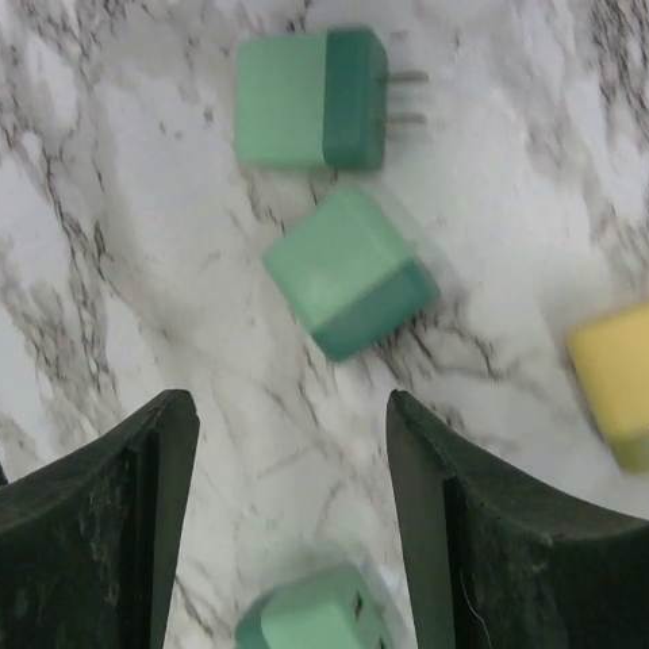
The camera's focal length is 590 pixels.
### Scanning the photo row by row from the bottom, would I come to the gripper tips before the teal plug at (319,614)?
No.

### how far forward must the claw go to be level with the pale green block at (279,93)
Still 9.6 cm.

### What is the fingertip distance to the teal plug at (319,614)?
It's 9.5 cm.

